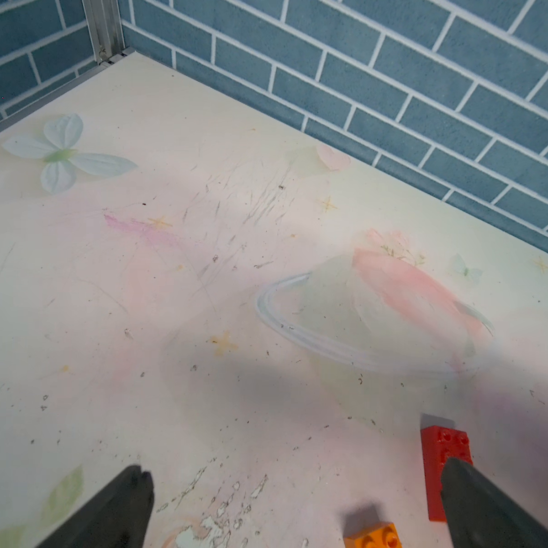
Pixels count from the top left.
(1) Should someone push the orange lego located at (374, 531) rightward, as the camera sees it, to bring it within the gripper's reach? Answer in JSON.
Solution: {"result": "no"}
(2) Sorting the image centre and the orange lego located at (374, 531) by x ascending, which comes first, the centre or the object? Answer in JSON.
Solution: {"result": "the centre"}
